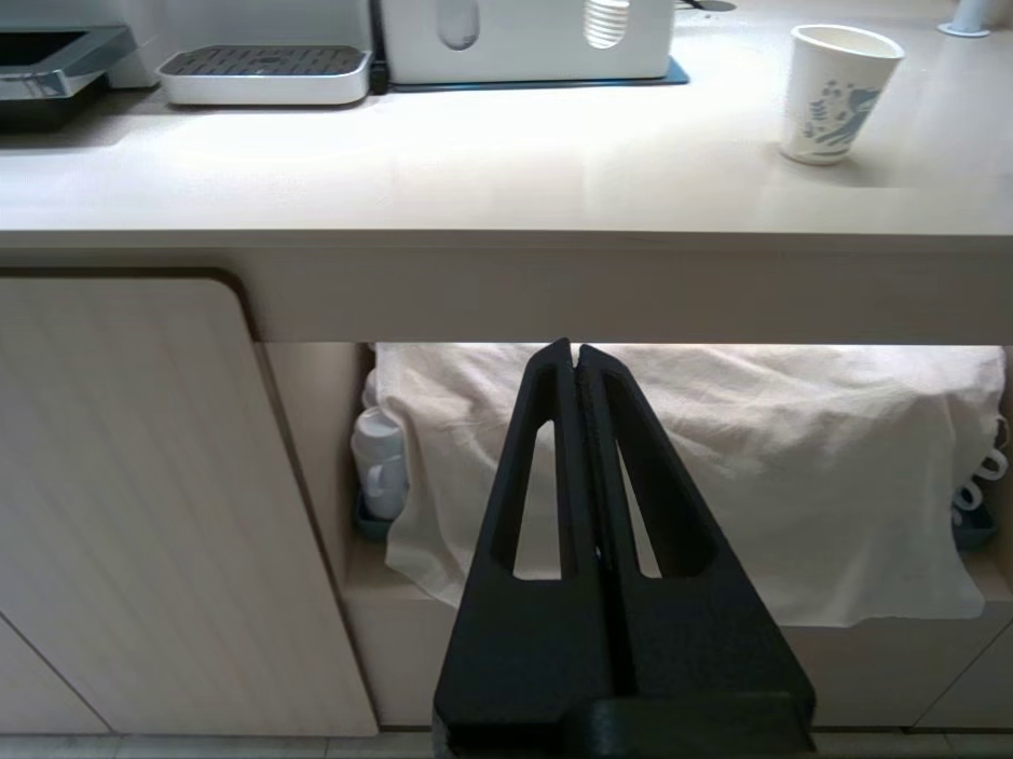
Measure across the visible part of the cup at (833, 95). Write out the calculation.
Real size ≈ 6.5 cm
Edge pixels: (787, 91), (877, 99)
Apparent size = √((877 - 787)² + (99 - 91)²) = 90 px
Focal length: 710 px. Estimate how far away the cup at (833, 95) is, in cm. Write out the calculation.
Depth = focal length × real size / apparent size = 710 × 6.5 / 90 = 51.3 cm
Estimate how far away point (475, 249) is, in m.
0.494
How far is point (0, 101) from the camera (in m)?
0.575
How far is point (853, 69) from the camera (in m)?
0.507
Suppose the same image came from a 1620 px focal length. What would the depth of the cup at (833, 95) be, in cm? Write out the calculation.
Depth = focal length × real size / apparent size = 1620 × 6.5 / 90 = 117.0 cm
